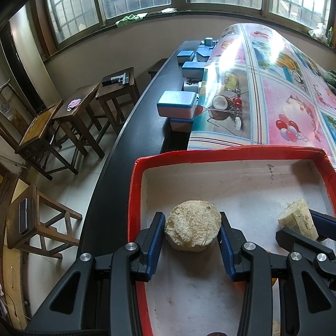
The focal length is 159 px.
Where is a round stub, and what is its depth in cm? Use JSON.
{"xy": [193, 225], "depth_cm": 9.8}
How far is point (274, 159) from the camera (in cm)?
14.5
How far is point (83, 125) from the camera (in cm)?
84.4
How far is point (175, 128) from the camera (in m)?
0.187
